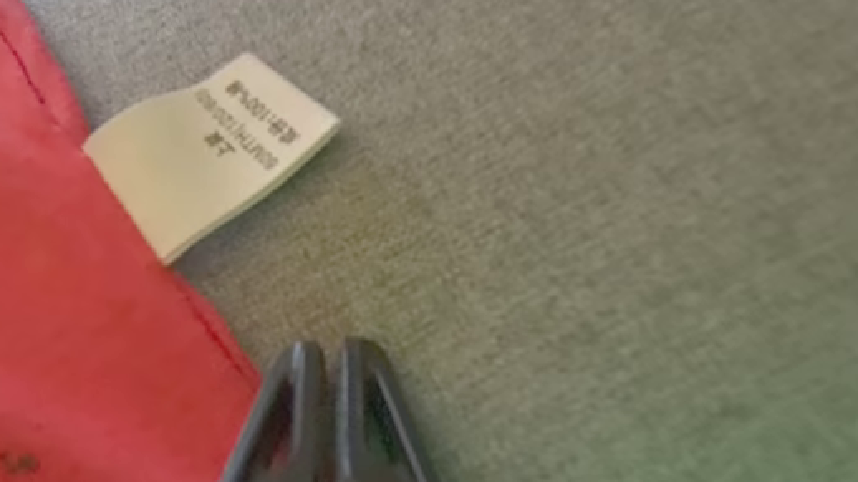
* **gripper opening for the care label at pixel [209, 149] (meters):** 0.030
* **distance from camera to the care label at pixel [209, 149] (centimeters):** 11.9
